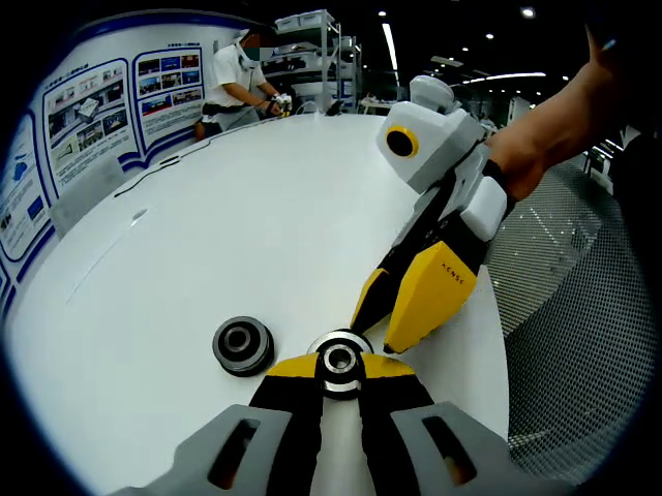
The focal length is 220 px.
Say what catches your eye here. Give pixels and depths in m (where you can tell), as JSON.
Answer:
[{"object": "black rubber ring", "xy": [339, 361]}, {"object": "person", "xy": [242, 79], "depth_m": 1.124}]

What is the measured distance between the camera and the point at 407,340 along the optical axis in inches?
3.11

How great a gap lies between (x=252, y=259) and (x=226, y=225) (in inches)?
3.55

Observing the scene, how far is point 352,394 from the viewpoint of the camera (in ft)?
0.361

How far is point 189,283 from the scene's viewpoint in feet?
0.615

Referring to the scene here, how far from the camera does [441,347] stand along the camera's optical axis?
140 mm

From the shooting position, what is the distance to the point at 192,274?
197 mm

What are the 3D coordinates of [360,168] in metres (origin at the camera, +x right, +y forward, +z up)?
(0.050, 0.412, 0.169)

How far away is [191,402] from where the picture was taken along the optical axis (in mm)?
103

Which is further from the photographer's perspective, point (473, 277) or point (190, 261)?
point (190, 261)

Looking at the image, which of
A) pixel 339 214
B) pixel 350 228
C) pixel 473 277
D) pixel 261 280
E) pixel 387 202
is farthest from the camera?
pixel 387 202

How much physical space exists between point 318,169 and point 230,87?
1322mm

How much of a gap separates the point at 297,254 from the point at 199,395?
0.160 m

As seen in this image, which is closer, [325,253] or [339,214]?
[325,253]

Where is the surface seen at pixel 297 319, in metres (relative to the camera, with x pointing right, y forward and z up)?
(-0.029, 0.163, -0.051)

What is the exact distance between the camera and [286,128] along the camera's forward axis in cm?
89.4

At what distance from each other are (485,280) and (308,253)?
188 mm

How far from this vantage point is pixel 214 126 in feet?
3.801
